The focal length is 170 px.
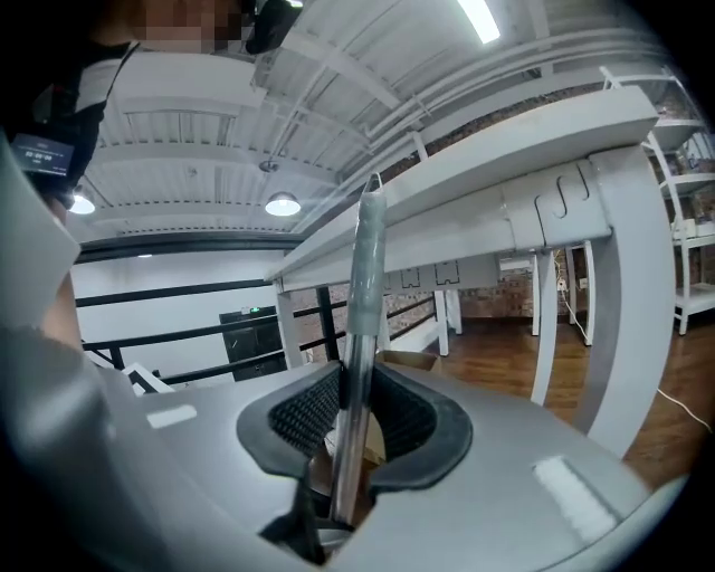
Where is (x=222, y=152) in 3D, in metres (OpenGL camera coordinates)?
(-1.943, 1.837, -1.643)

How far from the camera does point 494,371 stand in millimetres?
786

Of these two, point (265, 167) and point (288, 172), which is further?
point (288, 172)

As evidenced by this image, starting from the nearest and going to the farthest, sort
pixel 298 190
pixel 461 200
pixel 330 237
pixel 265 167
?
pixel 461 200, pixel 330 237, pixel 265 167, pixel 298 190

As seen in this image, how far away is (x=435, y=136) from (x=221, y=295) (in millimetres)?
6327

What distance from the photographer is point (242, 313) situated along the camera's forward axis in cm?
469.4

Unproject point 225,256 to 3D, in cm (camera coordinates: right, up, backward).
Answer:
(-423.1, 78.6, -446.4)

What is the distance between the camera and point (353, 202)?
2.91 meters

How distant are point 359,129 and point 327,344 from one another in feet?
8.70

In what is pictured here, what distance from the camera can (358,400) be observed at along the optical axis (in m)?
0.09

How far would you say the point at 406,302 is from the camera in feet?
7.26

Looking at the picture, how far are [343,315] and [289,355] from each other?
305.1 centimetres

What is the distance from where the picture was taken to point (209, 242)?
1.819 feet

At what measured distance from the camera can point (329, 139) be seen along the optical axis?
211.0 cm

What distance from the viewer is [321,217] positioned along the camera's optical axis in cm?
375.8

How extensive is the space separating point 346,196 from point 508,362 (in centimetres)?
327.0

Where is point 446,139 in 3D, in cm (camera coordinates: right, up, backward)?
(106.4, 174.2, -155.8)

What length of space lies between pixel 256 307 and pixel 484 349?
232.36 inches

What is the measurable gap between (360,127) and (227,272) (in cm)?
526.3

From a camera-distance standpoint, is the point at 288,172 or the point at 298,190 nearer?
the point at 288,172

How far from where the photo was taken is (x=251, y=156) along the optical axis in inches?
76.03

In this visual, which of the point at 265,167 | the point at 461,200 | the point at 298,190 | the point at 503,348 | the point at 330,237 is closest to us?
the point at 461,200
